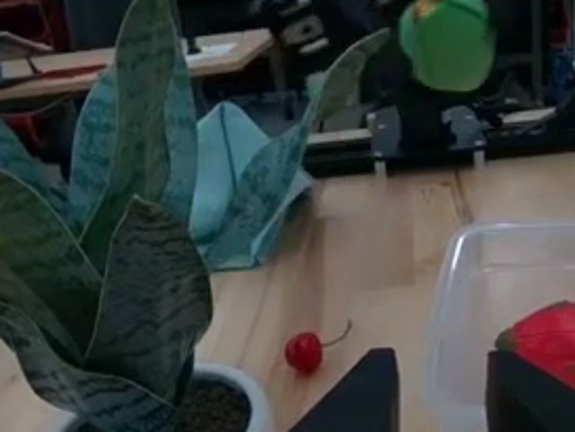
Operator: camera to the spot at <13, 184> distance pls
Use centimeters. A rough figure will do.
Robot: 19 cm
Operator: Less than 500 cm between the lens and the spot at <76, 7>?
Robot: yes
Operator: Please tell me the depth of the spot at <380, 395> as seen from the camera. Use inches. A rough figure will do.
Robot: 3 in
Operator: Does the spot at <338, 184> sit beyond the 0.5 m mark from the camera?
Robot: yes
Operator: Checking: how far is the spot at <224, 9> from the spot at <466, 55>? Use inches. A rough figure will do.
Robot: 140 in
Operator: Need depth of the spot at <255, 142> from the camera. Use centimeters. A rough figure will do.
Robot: 64 cm
